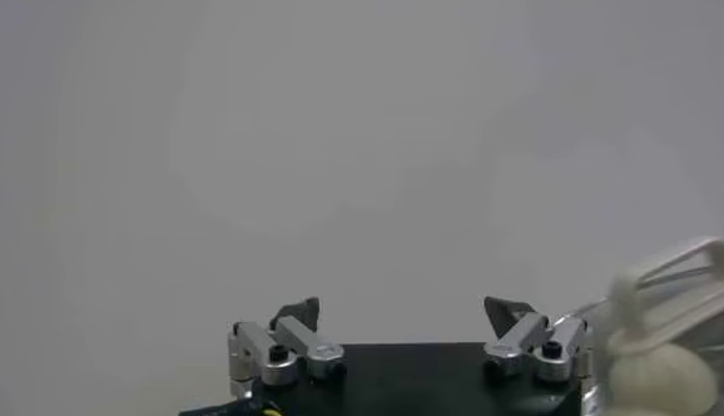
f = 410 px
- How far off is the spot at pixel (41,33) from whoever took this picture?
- 51.2 cm
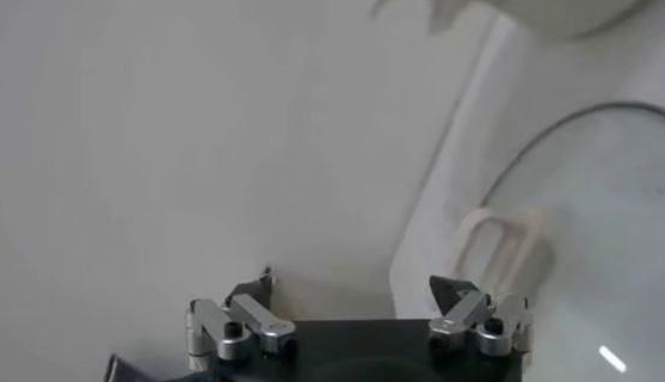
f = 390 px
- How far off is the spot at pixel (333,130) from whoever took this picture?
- 69.9 cm
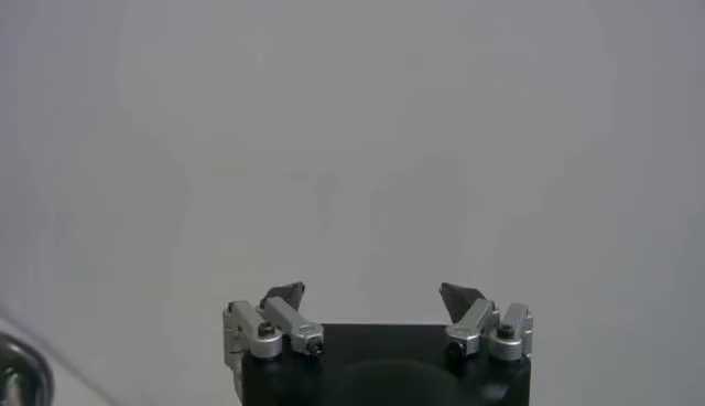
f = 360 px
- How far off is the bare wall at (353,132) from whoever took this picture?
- 40.1 cm
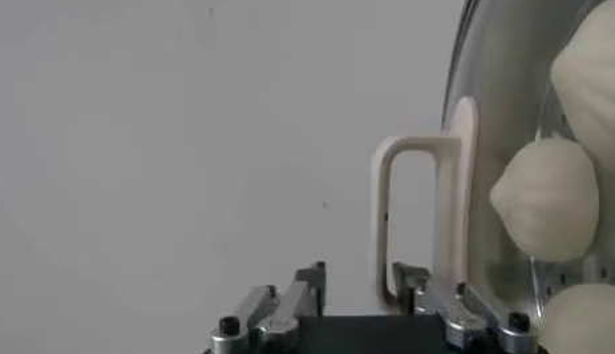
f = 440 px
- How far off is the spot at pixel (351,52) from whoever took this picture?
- 50.2 cm
